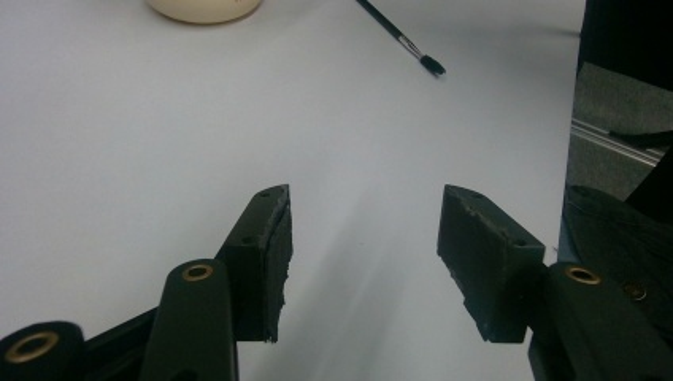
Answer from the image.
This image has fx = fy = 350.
Which sits further from the lens, the thin brush at <400, 35> or pixel <113, 151>?
[A] the thin brush at <400, 35>
[B] pixel <113, 151>
A
How far does the camera sit from pixel <116, 216>?
[A] 18 cm
[B] 13 cm
A
At what distance from the camera does pixel <576, 294> appear?
[A] 4 cm
[B] 6 cm
B
Can you measure the thin brush at <400, 35> to pixel <508, 157>?
[A] 10 cm
[B] 14 cm
B
What's the length of the vector from pixel <223, 75> to pixel <113, 151>?
[A] 3 cm
[B] 9 cm
[C] 5 cm
B
